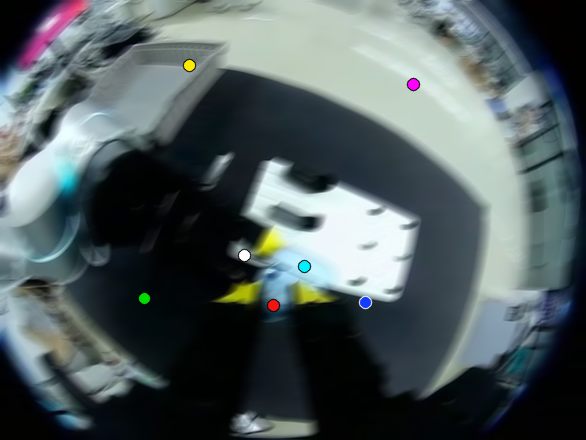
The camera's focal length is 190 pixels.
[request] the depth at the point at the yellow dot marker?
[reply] I'd say 32.6cm.
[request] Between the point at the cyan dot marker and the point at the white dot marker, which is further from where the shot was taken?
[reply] Farther: the point at the white dot marker
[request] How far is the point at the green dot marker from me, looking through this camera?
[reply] That's 24.5cm.
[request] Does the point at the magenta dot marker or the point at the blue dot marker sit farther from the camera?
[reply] The point at the magenta dot marker is the farther one.
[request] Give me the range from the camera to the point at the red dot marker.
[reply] Somewhere near 10.3cm.
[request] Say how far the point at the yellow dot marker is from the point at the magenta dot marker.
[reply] The distance is about 67.5cm.
